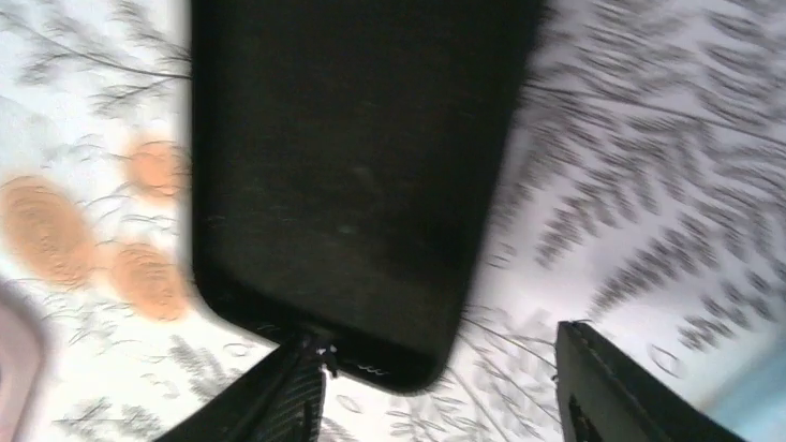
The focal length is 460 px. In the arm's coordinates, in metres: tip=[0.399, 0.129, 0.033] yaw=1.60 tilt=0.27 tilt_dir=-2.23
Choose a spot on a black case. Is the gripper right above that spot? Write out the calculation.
Black case: pixel (365, 24)
Spot straight below the gripper: (464, 299)
Offset right in the image ~ -0.020 m
Offset up in the image ~ 0.067 m
Image right, in the arm's axes = (cos(yaw), sin(yaw)) = (cos(1.60), sin(1.60)) = (-0.029, 1.000)
Image up, in the arm's axes = (-sin(yaw), cos(yaw)) = (-1.000, -0.029)
Move = offset right * image right + offset up * image up = -0.020 * (-0.029, 1.000) + 0.067 * (-1.000, -0.029) = (-0.066, -0.022) m
Goal = tip + move = (0.399, 0.129) + (-0.066, -0.022) = (0.333, 0.107) m
Distance to move = sqrt((-0.066)**2 + (-0.022)**2) = 0.070 m
Lined up (within 0.02 m)? 0.070 >= 0.02, so no
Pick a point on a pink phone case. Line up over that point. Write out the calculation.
Pink phone case: pixel (11, 340)
Spot straight below the gripper: (464, 299)
Offset right in the image ~ -0.157 m
Offset up in the image ~ -0.030 m
Image right, in the arm's axes = (cos(yaw), sin(yaw)) = (cos(1.60), sin(1.60)) = (-0.029, 1.000)
Image up, in the arm's axes = (-sin(yaw), cos(yaw)) = (-1.000, -0.029)
Move = offset right * image right + offset up * image up = -0.157 * (-0.029, 1.000) + (-0.030) * (-1.000, -0.029) = (0.035, -0.156) m
Goal = tip + move = (0.399, 0.129) + (0.035, -0.156) = (0.434, -0.027) m
Distance to move = sqrt(0.035**2 + (-0.156)**2) = 0.160 m
Lined up already (within 0.02 m)? 0.160 >= 0.02, so no
